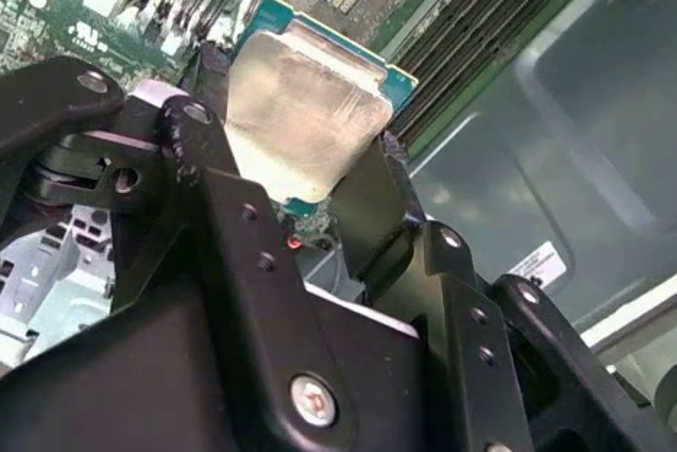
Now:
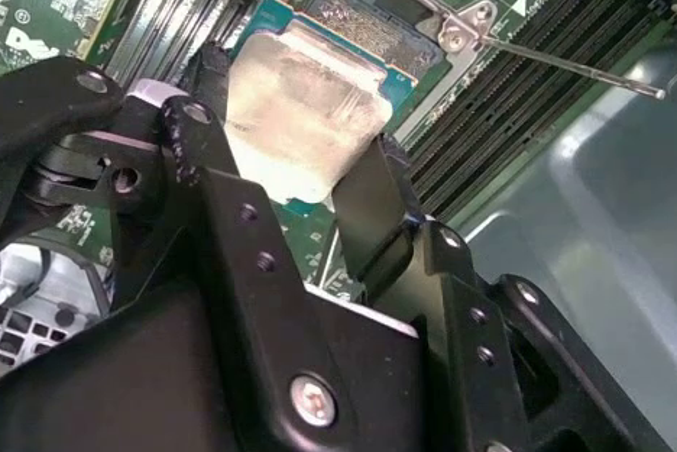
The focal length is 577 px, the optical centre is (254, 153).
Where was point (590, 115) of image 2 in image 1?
[548, 30]
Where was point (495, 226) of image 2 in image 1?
[472, 125]
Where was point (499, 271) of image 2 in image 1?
[472, 158]
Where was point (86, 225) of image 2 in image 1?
hidden
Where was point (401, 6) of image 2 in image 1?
out of view
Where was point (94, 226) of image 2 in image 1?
hidden
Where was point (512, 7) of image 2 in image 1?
out of view
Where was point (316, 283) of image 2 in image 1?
hidden
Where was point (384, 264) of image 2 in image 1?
on the gripper
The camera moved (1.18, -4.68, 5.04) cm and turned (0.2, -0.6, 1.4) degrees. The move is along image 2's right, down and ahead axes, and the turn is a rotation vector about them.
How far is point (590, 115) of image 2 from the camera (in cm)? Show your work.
In image 1: (548, 30)
Lens distortion: small
Without the rotation = (548, 30) rotated by (-0.2, 0.6, -1.4) degrees = (552, 24)
Parallax in y = 24 − 115 = -91 px
Pixels from centre = 24 − 153 = -129 px
Depth = (focal length × move down − pixels from centre × move ahead) / parallax = (577 × (-4.68) − (-129) × 5.04) / (-91) = (-2700.36 − (-650.16)) / (-91) = -2050.2 / (-91) = 22.5 cm
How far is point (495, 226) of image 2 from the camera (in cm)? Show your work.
In image 1: (472, 125)
Lens distortion: small
Without the rotation = (472, 125) rotated by (-0.2, 0.6, -1.4) degrees = (478, 121)
Parallax in y = 121 − 226 = -105 px
Pixels from centre = 121 − 153 = -32 px
Depth = (focal length × move down − pixels from centre × move ahead) / parallax = (577 × (-4.68) − (-32) × 5.04) / (-105) = (-2700.36 − (-161.28)) / (-105) = -2539.08 / (-105) = 24.2 cm
